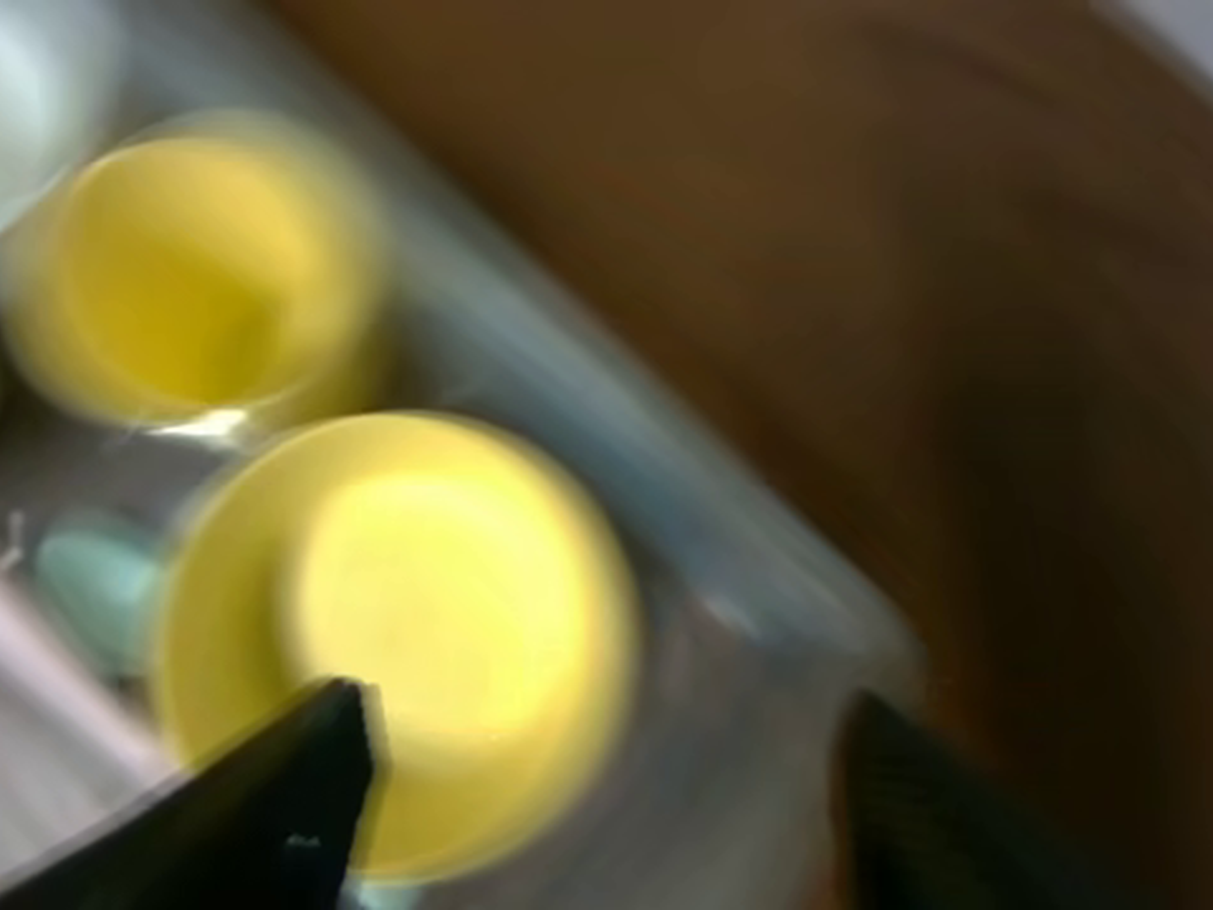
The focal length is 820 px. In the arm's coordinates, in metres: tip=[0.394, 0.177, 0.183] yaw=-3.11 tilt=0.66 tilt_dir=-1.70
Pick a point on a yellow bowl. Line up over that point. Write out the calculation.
Yellow bowl: pixel (190, 314)
Spot straight below the gripper: (539, 686)
Offset right in the picture ≈ -0.099 m
Offset up in the picture ≈ 0.099 m
Picture right, in the arm's axes = (cos(yaw), sin(yaw)) = (cos(-3.11), sin(-3.11)) = (-1.000, -0.032)
Picture up, in the arm's axes = (-sin(yaw), cos(yaw)) = (0.032, -1.000)
Move = offset right × picture right + offset up × picture up = -0.099 × (-1.000, -0.032) + 0.099 × (0.032, -1.000) = (0.102, -0.096) m
New position = tip + move = (0.394, 0.177) + (0.102, -0.096) = (0.496, 0.081) m
Length of the move = √(0.102² + (-0.096)²) = 0.140 m
Already lined up (within 0.02 m)? 0.140 ≥ 0.02, so no
